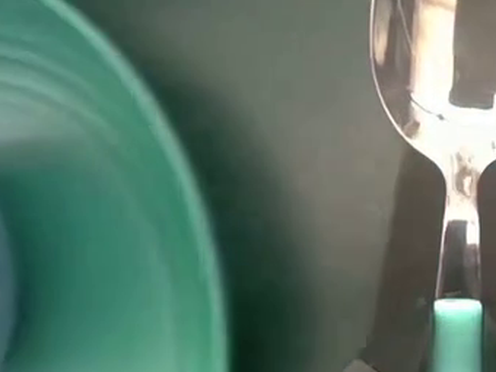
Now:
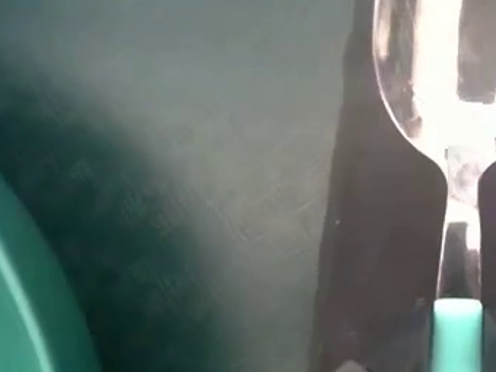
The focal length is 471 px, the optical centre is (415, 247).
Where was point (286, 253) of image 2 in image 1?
[369, 182]
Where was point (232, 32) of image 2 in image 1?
[337, 13]
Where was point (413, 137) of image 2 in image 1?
moved
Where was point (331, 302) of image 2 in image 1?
[404, 221]
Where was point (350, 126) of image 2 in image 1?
hidden
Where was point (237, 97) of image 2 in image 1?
[337, 61]
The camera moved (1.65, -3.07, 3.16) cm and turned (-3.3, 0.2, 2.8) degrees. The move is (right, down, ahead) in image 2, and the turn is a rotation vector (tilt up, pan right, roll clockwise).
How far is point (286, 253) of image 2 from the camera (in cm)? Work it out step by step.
Match in image 1: (369, 182)
Lens distortion: small
Corrected for the turn = (369, 182) rotated by (3.3, -0.2, -2.8) degrees = (363, 156)
Parallax in y = 156 - 253 = -97 px
Pixels from centre = 156 - 247 = -91 px
Depth = (focal length * move down - pixels from centre * move ahead) / parallax = (471 * (-3.07) - (-91) * 3.16) / (-97) = (-1445.97 - (-287.56)) / (-97) = -1158.41 / (-97) = 11.9 cm
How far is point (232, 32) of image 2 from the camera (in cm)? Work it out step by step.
Match in image 1: (337, 13)
Lens distortion: small
Corrected for the turn = (337, 13) rotated by (3.3, -0.2, -2.8) degrees = (320, -18)
Parallax in x = 320 - 232 = 88 px
Pixels from centre = 320 - 415 = -95 px
Depth = (focal length * move right - pixels from centre * move ahead) / parallax = (471 * 1.65 - (-95) * 3.16) / 88 = (777.15 - (-300.2)) / 88 = 1077.35 / 88 = 12.2 cm
